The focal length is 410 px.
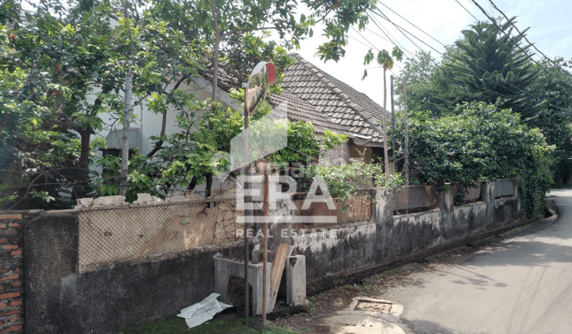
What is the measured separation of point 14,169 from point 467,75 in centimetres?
1655

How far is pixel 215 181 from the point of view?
28.0 feet

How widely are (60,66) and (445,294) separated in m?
7.13

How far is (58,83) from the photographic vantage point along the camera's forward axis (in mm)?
6055

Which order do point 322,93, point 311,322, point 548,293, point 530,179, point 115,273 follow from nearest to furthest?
point 115,273 < point 311,322 < point 548,293 < point 322,93 < point 530,179

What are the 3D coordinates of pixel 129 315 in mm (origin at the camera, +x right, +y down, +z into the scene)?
(-1908, 1801, 4977)

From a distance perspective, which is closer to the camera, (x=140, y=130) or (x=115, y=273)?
(x=115, y=273)

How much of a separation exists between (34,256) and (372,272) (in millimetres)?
5971

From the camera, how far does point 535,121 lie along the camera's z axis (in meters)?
17.0

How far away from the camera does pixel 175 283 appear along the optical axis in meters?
5.45

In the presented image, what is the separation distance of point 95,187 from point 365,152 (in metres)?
7.54

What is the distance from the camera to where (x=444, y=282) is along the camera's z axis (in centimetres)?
775

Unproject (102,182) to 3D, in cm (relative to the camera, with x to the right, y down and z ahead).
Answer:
(-274, 23, 611)

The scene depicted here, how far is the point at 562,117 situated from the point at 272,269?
1762cm

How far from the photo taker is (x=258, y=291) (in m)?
5.52

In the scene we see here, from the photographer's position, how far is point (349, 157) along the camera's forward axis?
10.9 meters

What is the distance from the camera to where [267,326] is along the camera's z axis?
206 inches

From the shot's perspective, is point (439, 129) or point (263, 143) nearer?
point (263, 143)

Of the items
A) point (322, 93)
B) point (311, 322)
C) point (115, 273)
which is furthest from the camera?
point (322, 93)

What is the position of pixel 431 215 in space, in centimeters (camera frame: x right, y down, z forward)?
(363, 122, 1020)

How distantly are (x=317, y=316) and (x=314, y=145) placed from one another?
2.83 metres

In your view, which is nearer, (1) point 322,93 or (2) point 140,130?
(2) point 140,130

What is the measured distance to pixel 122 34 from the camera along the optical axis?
7.38 metres
